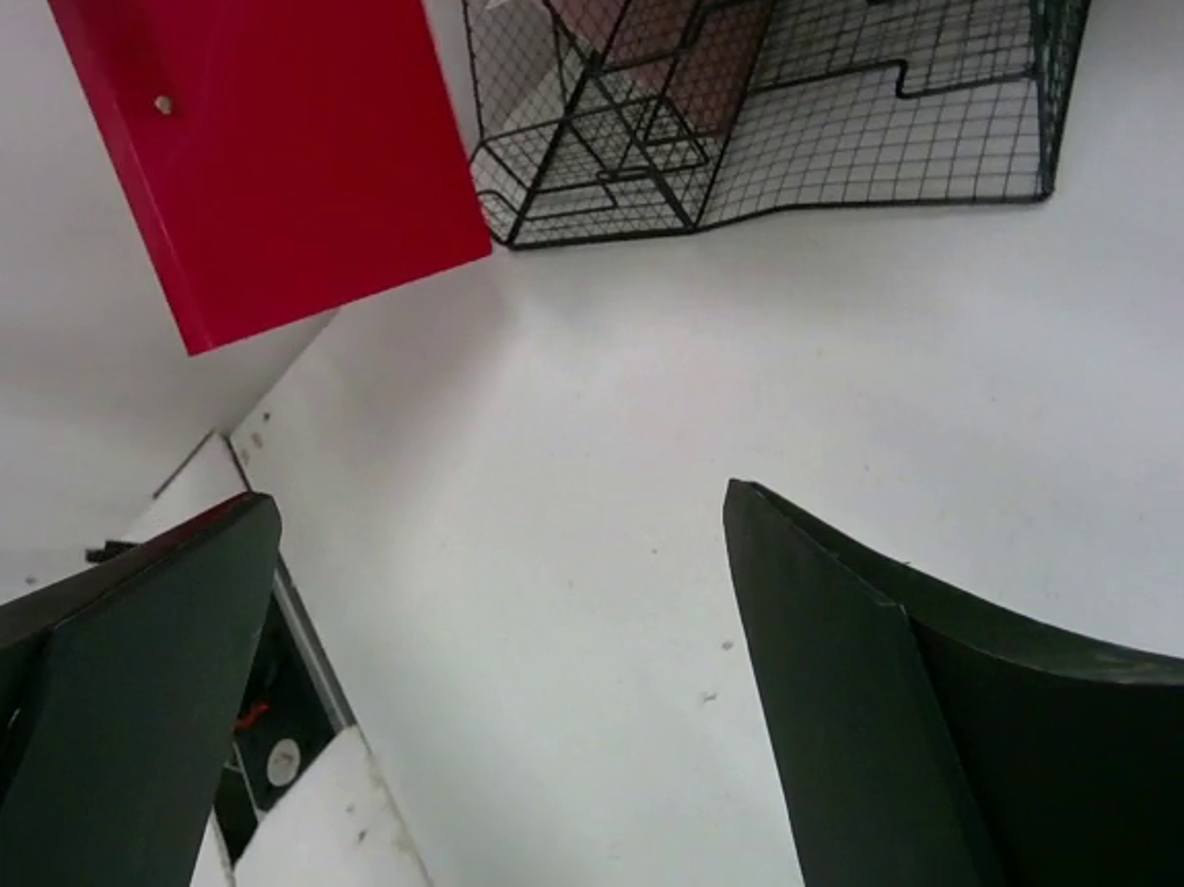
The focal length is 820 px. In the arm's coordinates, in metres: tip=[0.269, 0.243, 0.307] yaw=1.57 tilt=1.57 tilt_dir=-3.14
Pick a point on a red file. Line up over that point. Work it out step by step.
Red file: pixel (258, 105)
Where the gripper would land: (896, 814)
Gap right in the image ~ -0.141 m
Gap up in the image ~ 0.264 m
Image right, in the arm's axes = (cos(yaw), sin(yaw)) = (cos(1.57), sin(1.57)) = (0.001, 1.000)
Image up, in the arm's axes = (-sin(yaw), cos(yaw)) = (-1.000, 0.001)
Move = gap right * image right + gap up * image up = -0.141 * (0.001, 1.000) + 0.264 * (-1.000, 0.001) = (-0.264, -0.141) m
New position = tip + move = (0.269, 0.243) + (-0.264, -0.141) = (0.005, 0.102) m
Distance to move = sqrt((-0.264)**2 + (-0.141)**2) = 0.299 m
Lined up before the move (within 0.02 m)? 0.299 >= 0.02, so no
